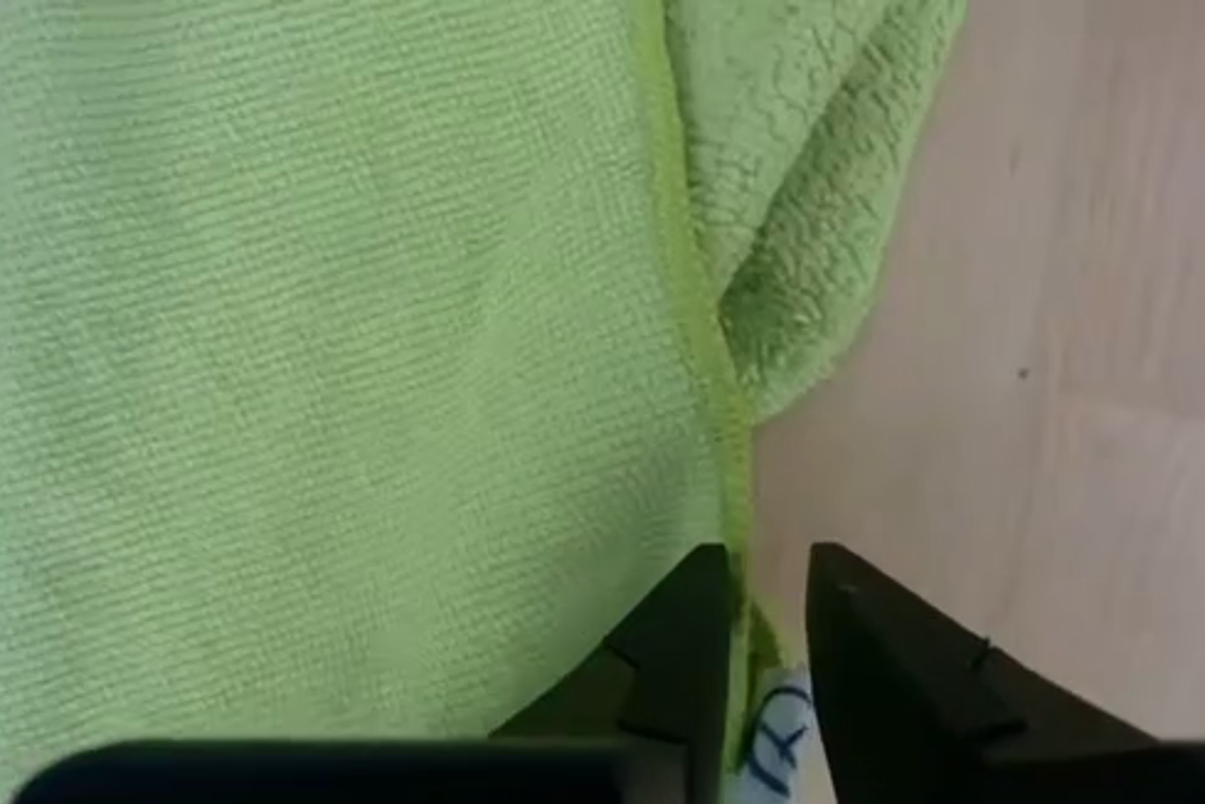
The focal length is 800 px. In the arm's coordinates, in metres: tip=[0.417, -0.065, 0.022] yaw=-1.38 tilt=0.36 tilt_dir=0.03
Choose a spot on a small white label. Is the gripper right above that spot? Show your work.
Small white label: at (777, 731)
Spot straight below the gripper: (743, 566)
Error right in the image ≈ 0.004 m
Error up in the image ≈ -0.024 m
Image right, in the arm's axes = (cos(yaw), sin(yaw)) = (cos(-1.38), sin(-1.38)) = (0.190, -0.982)
Image up, in the arm's axes = (-sin(yaw), cos(yaw)) = (0.982, 0.190)
Move = error right × image right + error up × image up = 0.004 × (0.190, -0.982) + (-0.024) × (0.982, 0.190) = (-0.023, -0.008) m
Goal = tip + move = (0.417, -0.065) + (-0.023, -0.008) = (0.394, -0.073) m
Length of the move = √((-0.023)² + (-0.008)²) = 0.024 m
Lined up (within 0.02 m)? 0.024 ≥ 0.02, so no
